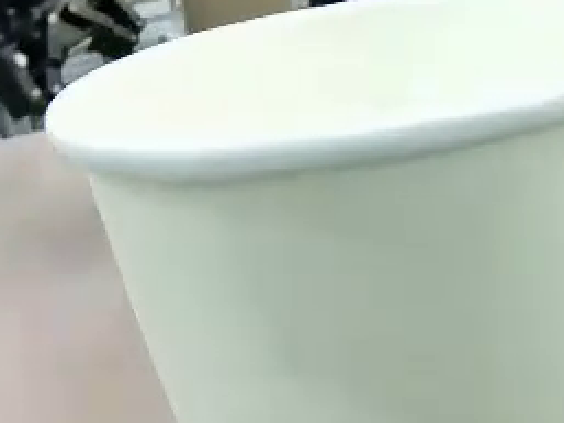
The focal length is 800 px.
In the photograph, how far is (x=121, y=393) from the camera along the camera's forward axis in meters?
0.432

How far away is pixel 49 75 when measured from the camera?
541 mm

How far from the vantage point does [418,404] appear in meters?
0.069

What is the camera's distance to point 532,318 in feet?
0.215

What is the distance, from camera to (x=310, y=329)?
6.7 cm

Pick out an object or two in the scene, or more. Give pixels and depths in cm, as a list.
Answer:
- cup (404, 301): 6.4 cm

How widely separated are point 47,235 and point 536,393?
630 mm

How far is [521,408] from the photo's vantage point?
0.070 meters

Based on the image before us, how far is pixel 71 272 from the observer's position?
58.7cm

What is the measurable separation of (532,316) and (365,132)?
2.3 centimetres

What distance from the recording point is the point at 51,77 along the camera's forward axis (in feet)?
1.774

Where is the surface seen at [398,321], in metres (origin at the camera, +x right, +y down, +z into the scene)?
(0.009, 0.009, 0.065)

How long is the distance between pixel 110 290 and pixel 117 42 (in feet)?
0.651

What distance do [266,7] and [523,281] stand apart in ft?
1.937

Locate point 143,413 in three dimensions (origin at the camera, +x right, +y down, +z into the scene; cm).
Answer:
(-7.5, 10.6, 41.2)
